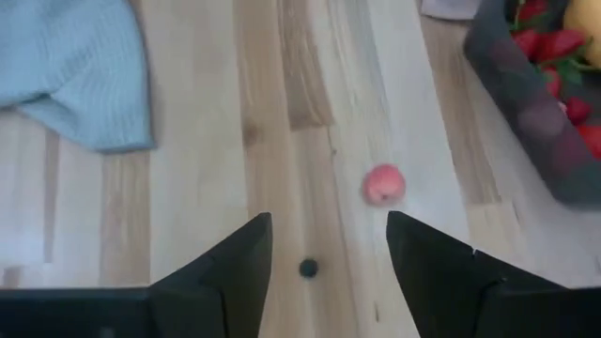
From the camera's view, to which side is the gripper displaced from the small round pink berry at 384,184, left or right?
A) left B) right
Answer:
A
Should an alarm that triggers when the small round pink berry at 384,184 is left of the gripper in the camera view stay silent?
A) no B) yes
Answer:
B
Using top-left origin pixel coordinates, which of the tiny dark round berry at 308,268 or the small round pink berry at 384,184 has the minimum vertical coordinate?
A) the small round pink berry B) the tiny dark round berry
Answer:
A
